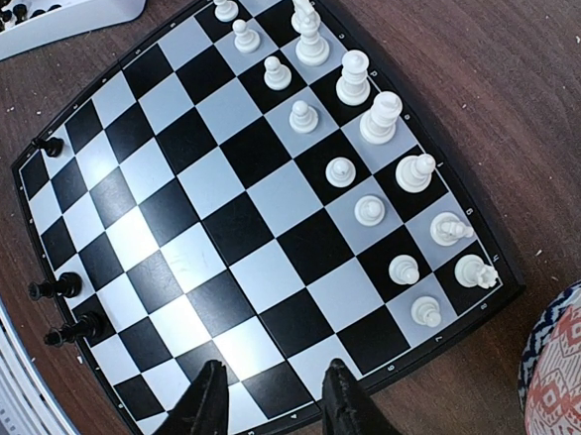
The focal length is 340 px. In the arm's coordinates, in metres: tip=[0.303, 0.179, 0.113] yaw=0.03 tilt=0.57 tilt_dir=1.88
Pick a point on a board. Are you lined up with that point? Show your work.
Board: pixel (205, 231)
Spot straight below the gripper: (302, 314)
Offset right in the image ≈ -0.055 m
Offset up in the image ≈ 0.047 m
Image right, in the arm's axes = (cos(yaw), sin(yaw)) = (cos(0.03), sin(0.03)) = (1.000, 0.030)
Image up, in the arm's axes = (-sin(yaw), cos(yaw)) = (-0.030, 1.000)
Move = offset right × image right + offset up × image up = -0.055 × (1.000, 0.030) + 0.047 × (-0.030, 1.000) = (-0.056, 0.045) m
Target = tip + move = (0.303, 0.179) + (-0.056, 0.045) = (0.247, 0.224) m
Length of the move = √((-0.056)² + 0.045²) = 0.072 m
Lined up (within 0.02 m)? 0.072 ≥ 0.02, so no
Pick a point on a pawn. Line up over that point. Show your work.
Pawn: pixel (304, 117)
Spot straight below the gripper: (302, 314)
Offset right in the image ≈ 0.006 m
Offset up in the image ≈ 0.103 m
Image right, in the arm's axes = (cos(yaw), sin(yaw)) = (cos(0.03), sin(0.03)) = (1.000, 0.030)
Image up, in the arm's axes = (-sin(yaw), cos(yaw)) = (-0.030, 1.000)
Move = offset right × image right + offset up × image up = 0.006 × (1.000, 0.030) + 0.103 × (-0.030, 1.000) = (0.003, 0.103) m
Target = tip + move = (0.303, 0.179) + (0.003, 0.103) = (0.306, 0.282) m
Length of the move = √(0.003² + 0.103²) = 0.103 m
Lined up before moving (within 0.02 m)? 0.103 ≥ 0.02, so no
